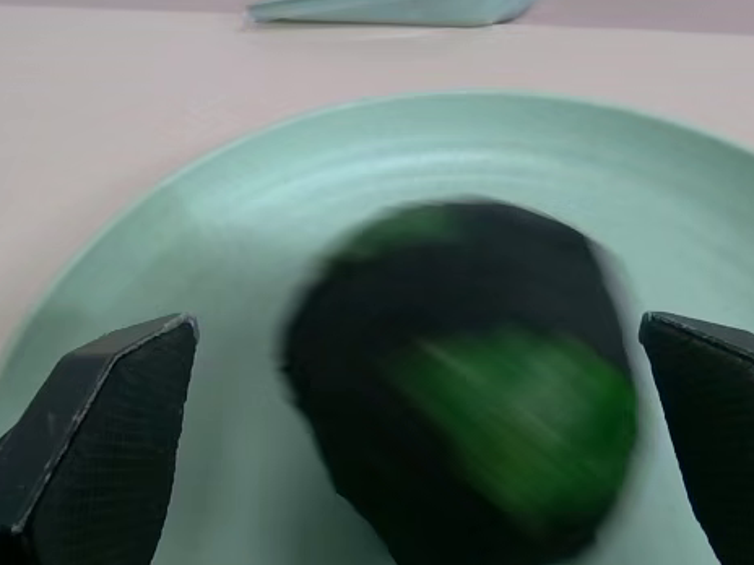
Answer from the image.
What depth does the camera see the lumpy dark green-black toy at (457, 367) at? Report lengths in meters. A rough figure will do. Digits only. 0.08
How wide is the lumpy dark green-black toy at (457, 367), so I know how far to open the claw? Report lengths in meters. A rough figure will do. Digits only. 0.05
